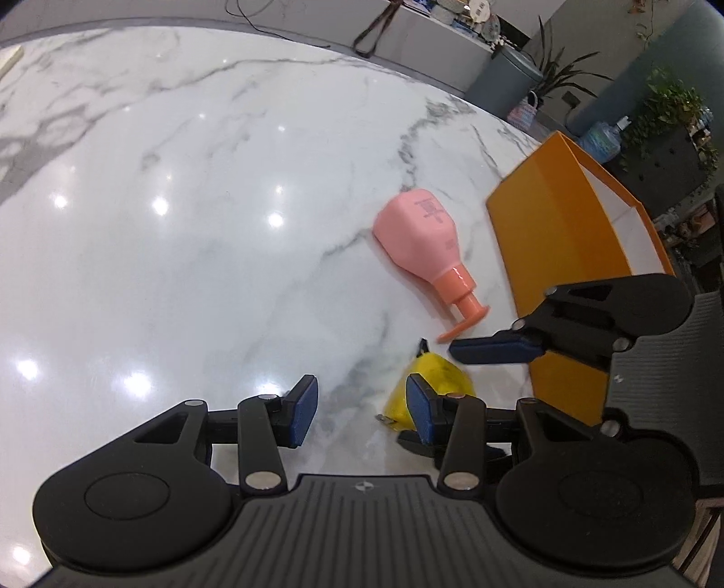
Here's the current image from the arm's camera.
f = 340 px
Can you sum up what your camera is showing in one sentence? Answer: A black gripper is over a shiny white marble-patterned surface with a pink bottle, a small yellow object and an orange-yellow box on it, and there are plants in the background.
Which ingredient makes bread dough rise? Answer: Yeast
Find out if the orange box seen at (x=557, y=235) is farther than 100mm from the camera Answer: Yes.
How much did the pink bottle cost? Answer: I can't tell from the photo.
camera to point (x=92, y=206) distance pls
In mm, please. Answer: ~165mm.
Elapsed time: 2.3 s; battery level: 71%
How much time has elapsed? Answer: 2.3 s
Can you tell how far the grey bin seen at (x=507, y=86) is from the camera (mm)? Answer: ~1285mm.
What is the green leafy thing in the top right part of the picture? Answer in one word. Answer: Plant
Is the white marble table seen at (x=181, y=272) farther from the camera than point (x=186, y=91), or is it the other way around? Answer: Point (x=186, y=91).
